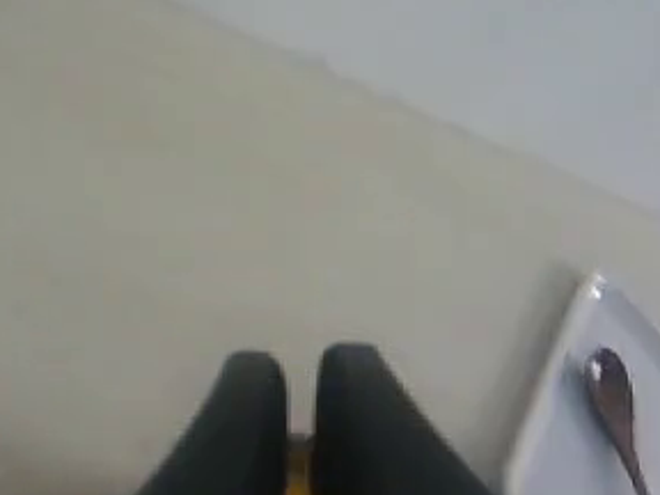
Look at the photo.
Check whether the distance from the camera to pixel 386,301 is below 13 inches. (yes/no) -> No.
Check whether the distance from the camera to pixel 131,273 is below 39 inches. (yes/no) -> Yes.
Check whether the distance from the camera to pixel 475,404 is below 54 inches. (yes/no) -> Yes.
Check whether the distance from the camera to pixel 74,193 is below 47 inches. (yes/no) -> Yes.
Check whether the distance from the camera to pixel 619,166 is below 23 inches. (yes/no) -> No.
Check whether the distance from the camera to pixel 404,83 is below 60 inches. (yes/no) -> Yes.
